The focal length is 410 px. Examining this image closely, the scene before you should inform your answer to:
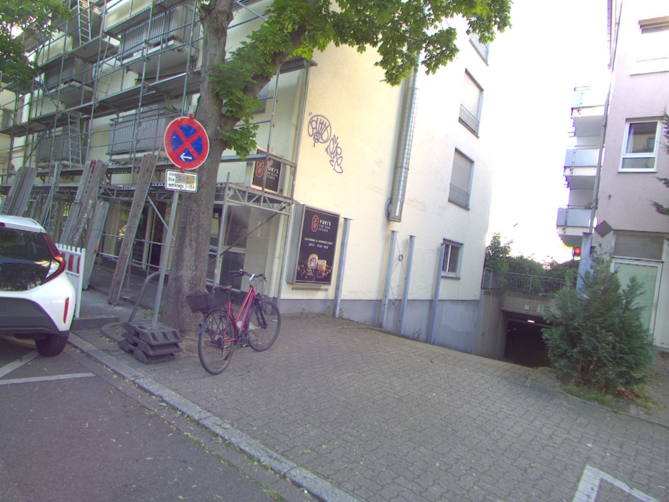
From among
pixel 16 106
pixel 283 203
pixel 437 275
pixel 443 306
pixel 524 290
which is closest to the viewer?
pixel 283 203

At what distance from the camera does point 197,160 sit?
5.10 m

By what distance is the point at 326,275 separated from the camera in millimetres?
9275

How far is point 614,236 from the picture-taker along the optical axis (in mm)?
11869

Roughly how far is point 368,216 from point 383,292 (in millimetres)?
2251

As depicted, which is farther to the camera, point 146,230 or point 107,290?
point 146,230

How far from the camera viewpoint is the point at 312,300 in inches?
371

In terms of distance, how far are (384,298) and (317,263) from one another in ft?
10.5

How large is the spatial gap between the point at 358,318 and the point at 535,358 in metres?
19.6

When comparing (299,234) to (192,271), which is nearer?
(192,271)

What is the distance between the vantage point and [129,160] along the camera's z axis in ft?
38.5

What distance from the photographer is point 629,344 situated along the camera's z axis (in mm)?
5325

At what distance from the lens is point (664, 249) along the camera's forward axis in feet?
36.8

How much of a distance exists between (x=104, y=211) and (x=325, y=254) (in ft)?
17.6

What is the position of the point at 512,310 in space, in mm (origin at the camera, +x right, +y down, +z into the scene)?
(9138, 2918, 21049)

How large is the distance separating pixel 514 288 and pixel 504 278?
0.84 metres

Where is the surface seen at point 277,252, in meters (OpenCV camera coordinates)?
(-1.21, 0.03, 8.67)

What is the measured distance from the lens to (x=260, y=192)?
28.4 ft

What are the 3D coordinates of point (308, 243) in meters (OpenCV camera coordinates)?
(-0.54, -0.15, 8.75)

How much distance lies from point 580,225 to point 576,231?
29 centimetres

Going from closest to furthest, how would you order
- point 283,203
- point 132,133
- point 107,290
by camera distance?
point 283,203 < point 107,290 < point 132,133

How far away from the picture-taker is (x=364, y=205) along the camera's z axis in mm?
10625

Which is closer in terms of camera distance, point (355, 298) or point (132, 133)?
point (355, 298)
